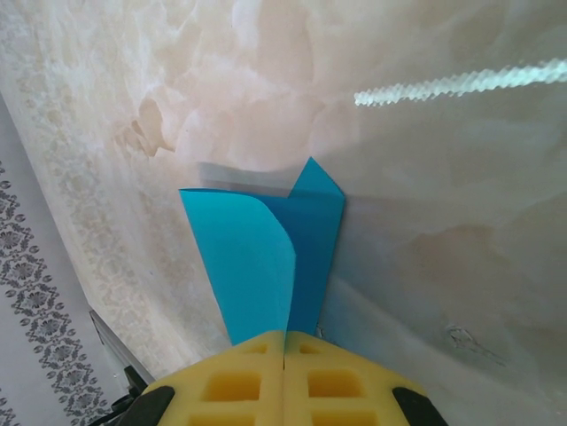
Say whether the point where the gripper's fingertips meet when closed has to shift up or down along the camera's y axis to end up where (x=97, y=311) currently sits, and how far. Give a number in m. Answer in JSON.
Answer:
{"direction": "down", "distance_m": 0.116}

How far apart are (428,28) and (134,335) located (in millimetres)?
421

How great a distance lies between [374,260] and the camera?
0.097 m

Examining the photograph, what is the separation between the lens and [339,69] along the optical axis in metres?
0.084

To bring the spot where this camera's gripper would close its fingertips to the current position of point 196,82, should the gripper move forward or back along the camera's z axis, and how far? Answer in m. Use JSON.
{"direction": "forward", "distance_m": 0.036}

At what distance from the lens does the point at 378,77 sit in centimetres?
7.7

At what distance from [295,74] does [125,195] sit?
185mm

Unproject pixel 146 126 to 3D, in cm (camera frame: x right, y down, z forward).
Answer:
(-6.9, -4.5, 17.5)

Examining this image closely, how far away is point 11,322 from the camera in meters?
0.575

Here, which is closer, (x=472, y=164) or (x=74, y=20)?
(x=472, y=164)

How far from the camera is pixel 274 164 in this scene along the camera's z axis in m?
0.114

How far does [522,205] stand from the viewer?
0.214ft

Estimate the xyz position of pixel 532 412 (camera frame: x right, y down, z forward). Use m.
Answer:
(0.056, 0.044, 0.078)

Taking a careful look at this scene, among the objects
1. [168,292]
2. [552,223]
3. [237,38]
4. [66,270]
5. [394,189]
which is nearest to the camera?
[552,223]

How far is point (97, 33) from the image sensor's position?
7.05 inches

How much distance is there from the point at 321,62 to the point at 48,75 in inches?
11.46

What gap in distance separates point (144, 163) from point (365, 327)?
14.8 cm

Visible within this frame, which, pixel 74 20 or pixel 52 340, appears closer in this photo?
pixel 74 20

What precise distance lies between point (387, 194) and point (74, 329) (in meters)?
0.710

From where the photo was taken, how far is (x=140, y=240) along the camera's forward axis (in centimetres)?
24.9

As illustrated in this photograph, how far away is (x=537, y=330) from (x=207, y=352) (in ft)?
0.645

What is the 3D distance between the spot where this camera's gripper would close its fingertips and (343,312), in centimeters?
2.8

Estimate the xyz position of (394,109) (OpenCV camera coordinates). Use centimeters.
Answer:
(2.5, -2.4, 7.7)

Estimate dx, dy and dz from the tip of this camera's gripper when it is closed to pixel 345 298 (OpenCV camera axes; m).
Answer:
(0.019, -0.009, 0.017)

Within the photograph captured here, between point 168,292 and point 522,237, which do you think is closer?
point 522,237

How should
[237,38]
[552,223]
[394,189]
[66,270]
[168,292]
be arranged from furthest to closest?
1. [66,270]
2. [168,292]
3. [237,38]
4. [394,189]
5. [552,223]

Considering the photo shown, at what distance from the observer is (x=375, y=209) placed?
90 mm
